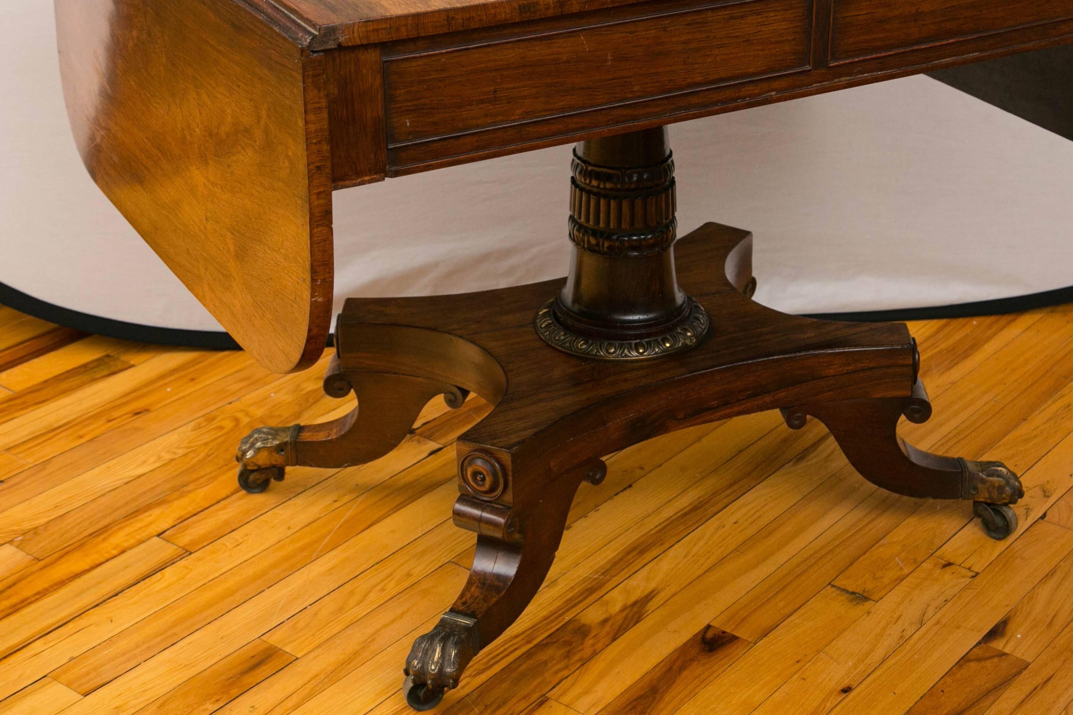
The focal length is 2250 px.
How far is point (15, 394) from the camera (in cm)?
241.5
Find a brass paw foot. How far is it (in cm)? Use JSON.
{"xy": [439, 661], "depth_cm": 188.8}
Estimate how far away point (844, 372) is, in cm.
207.5
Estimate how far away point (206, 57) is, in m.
1.71
